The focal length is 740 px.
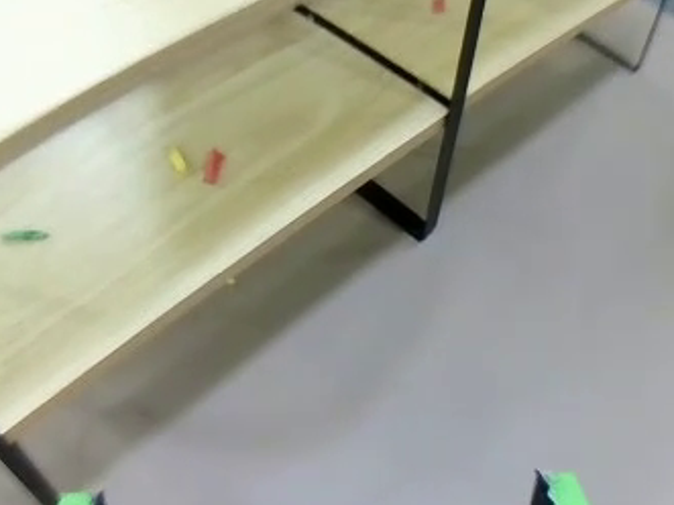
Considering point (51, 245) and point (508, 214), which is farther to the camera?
point (508, 214)

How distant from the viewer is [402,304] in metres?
0.64

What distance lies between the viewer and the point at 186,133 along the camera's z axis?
53.5 centimetres

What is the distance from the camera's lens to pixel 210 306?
0.63 m

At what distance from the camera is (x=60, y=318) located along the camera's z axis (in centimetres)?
43.5

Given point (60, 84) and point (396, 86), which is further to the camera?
point (396, 86)

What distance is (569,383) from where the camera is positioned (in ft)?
1.98

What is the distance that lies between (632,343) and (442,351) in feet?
0.59

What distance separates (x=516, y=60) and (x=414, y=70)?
0.09 meters

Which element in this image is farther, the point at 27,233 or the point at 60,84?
the point at 27,233

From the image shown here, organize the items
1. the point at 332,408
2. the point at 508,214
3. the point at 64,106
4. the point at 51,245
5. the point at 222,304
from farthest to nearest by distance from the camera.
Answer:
the point at 508,214
the point at 222,304
the point at 332,408
the point at 51,245
the point at 64,106

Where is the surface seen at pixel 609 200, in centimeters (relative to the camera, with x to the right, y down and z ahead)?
(28.3, -5.7, 73.4)

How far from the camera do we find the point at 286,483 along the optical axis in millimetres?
540

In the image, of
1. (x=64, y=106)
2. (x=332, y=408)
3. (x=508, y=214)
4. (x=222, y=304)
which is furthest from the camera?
(x=508, y=214)

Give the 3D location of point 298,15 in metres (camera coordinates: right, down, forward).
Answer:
(-0.033, -0.210, 0.631)

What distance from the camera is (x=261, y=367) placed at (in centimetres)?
59.9

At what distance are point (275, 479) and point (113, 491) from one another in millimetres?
127

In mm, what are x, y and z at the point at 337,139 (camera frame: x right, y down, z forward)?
(0, -83, 537)

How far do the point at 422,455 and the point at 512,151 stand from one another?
1.163ft

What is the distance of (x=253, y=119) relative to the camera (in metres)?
0.55

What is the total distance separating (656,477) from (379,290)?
11.42 inches

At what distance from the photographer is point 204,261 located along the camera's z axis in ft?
1.53

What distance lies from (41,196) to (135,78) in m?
0.22
